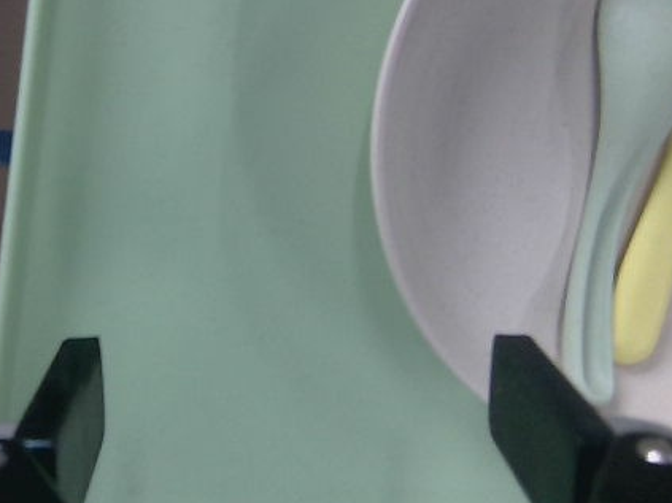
How far forward until the jaws are level with the spoon at [644, 21]? Answer: 8 centimetres
How far forward until the jaws are level with the plate at [488, 95]? Answer: 8 centimetres
How far forward until the jaws are level with the fork at [647, 275]? Answer: 8 centimetres
